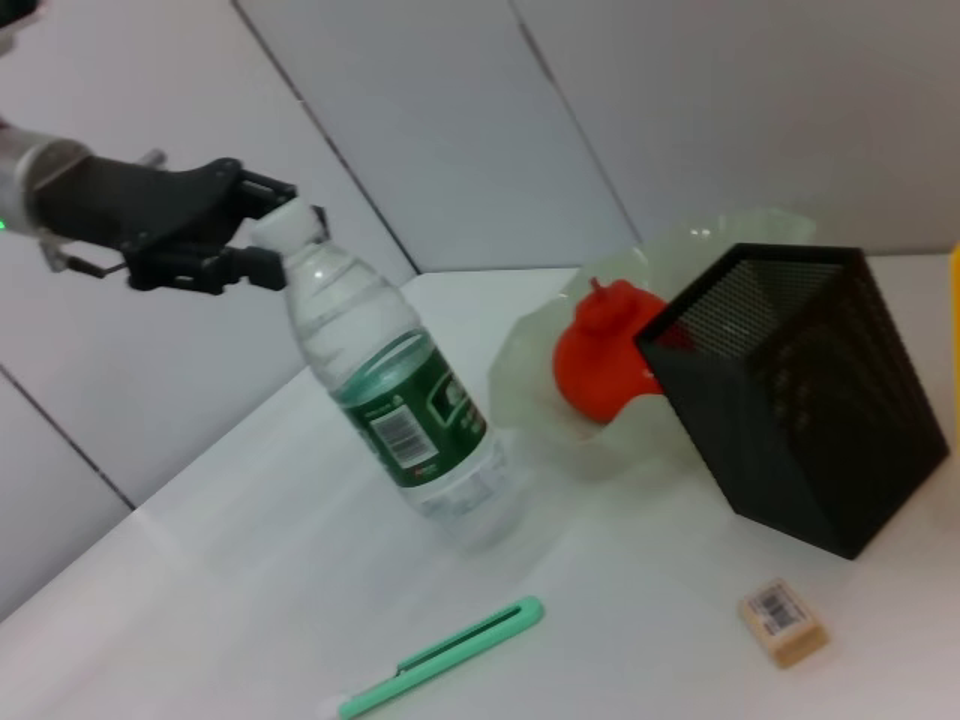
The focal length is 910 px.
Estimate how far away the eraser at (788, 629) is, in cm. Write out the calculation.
Actual size ≈ 3.2 cm
Opposite edges: (761, 589), (806, 656)
Size in the image = √((806 - 761)² + (656 - 589)²) = 81 px
Depth = focal length · actual size / size in the image = 910 · 3.2 / 81 = 36.0 cm
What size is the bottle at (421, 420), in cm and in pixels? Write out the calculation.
Actual size ≈ 22.7 cm
Opposite edges: (270, 213), (504, 533)
Size in the image = √((504 - 270)² + (533 - 213)²) = 396 px
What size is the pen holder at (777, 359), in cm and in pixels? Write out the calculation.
Actual size ≈ 13.4 cm
Opposite edges: (724, 255), (881, 525)
Size in the image = √((881 - 724)² + (525 - 255)²) = 312 px
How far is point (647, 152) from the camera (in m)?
0.65
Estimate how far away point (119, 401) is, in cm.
92.1
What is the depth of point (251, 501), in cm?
77.9
